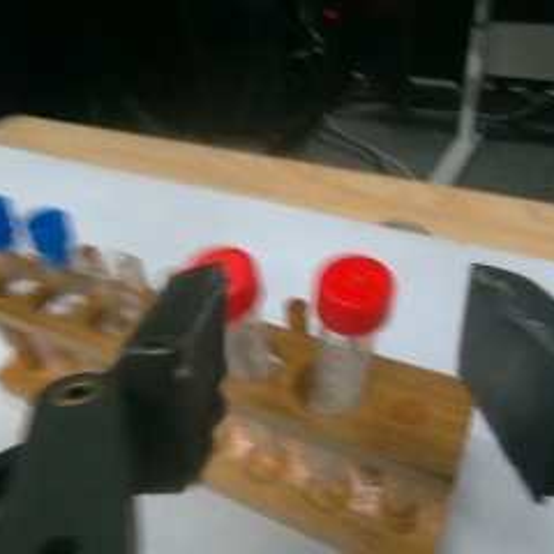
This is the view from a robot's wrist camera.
distance from camera to the wooden rack in millimetres? A rough figure will do.
~147mm
The blue cap located at (49, 225) — how long is it in millimetres? A rough figure will do.
~21mm
Please determine how far apart the wooden rack located at (395, 437) and the blue cap located at (49, 225) are. Measure in millimetres. A rough figure will do.
~143mm
